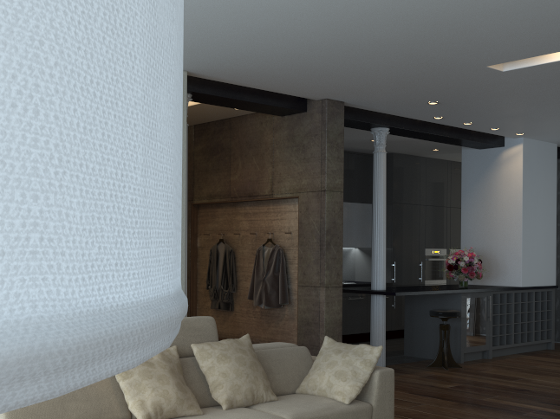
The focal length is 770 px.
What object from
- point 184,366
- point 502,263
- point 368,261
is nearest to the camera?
point 184,366

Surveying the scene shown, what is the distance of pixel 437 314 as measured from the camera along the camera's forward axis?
9.22 metres

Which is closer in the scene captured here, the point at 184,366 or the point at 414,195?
the point at 184,366

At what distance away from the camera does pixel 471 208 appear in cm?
1128

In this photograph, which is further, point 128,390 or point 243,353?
point 243,353

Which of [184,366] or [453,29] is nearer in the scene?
[184,366]

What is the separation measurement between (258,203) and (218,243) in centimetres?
84

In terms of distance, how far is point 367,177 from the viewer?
12.6 meters

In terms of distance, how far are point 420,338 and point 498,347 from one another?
1.08 meters

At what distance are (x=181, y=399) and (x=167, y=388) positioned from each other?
0.36ft

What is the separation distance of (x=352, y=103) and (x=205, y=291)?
308cm

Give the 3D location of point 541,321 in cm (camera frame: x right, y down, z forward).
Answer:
(378, 163, 1118)

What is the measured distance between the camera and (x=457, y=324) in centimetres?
976

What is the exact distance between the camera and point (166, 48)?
25cm

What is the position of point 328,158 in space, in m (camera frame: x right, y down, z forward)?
(0.51, -0.53, 8.11)

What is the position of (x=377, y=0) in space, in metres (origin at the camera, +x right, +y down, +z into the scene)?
(0.62, -1.33, 4.98)

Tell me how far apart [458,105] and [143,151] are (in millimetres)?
8531

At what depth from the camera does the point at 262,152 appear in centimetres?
883

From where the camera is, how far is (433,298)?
1005cm

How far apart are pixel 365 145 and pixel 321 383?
678 cm

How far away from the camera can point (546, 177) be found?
11.1m

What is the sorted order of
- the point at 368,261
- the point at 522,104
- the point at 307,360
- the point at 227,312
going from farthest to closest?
the point at 368,261 > the point at 227,312 > the point at 522,104 > the point at 307,360

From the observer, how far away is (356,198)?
12391 millimetres
